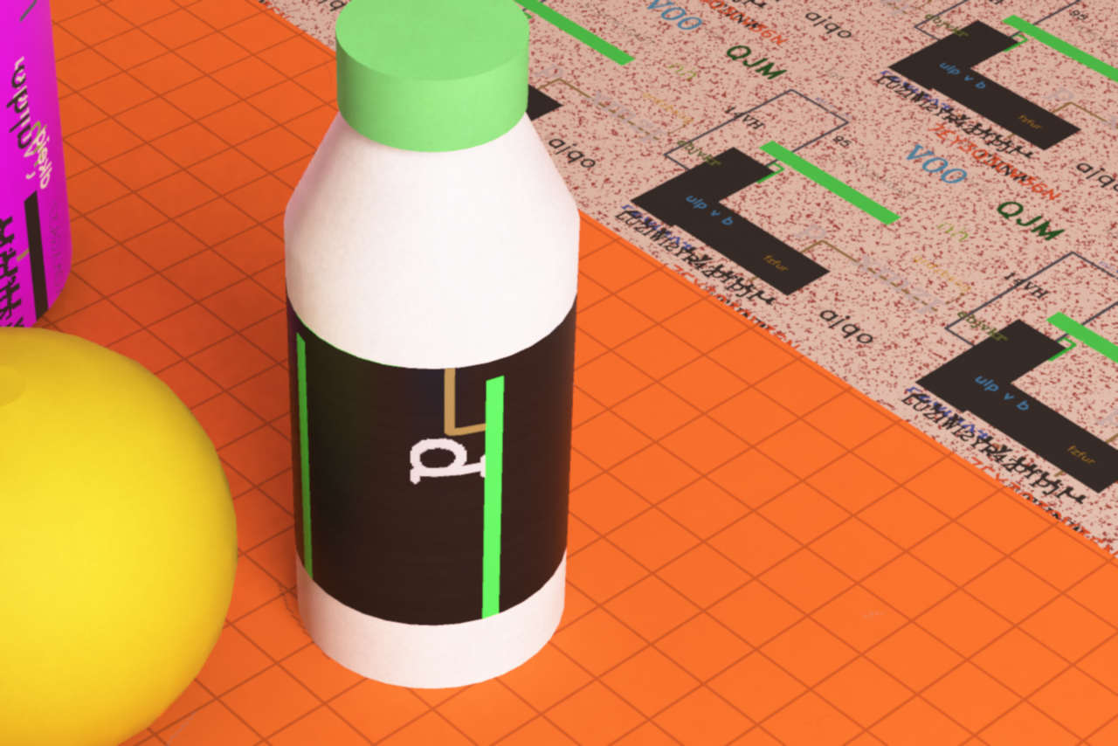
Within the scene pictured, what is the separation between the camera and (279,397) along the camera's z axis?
571 millimetres

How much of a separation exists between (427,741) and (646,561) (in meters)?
0.060

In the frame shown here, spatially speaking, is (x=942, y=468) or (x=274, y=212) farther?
(x=274, y=212)

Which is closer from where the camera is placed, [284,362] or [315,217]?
[315,217]

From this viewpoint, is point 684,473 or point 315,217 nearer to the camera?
point 315,217

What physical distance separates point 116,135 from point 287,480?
0.122 m

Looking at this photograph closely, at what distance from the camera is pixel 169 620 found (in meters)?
0.464

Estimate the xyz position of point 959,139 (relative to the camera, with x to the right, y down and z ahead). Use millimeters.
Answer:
(260, -152, 1912)

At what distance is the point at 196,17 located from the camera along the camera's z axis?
67.9 cm

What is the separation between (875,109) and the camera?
193.7 cm

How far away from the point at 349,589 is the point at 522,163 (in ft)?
0.280

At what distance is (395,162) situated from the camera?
17.88 inches

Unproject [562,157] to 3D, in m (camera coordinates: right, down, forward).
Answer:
(0.002, -0.138, 1.883)

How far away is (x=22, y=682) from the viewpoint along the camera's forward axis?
1.488ft

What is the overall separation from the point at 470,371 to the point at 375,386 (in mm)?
16

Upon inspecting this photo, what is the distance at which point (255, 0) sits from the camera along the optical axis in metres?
0.686

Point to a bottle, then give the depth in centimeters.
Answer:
(431,351), 46.4 centimeters

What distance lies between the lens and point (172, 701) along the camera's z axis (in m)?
0.484
